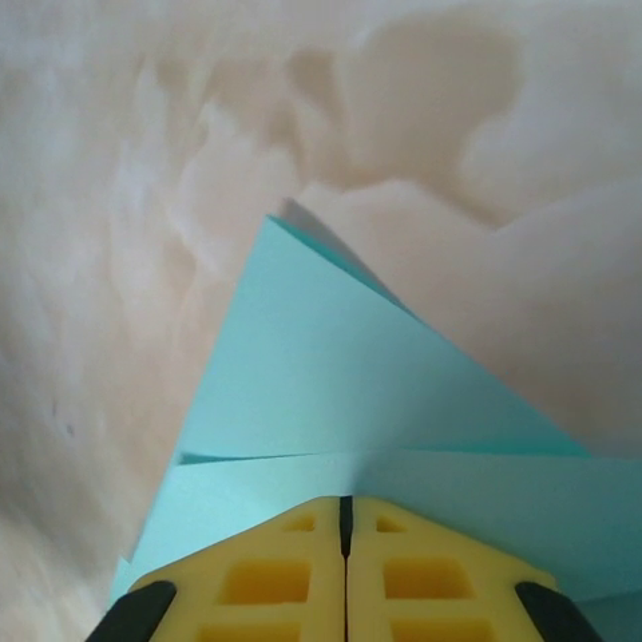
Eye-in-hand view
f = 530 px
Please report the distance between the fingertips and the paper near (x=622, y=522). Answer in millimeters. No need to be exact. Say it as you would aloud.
Forty-five millimetres

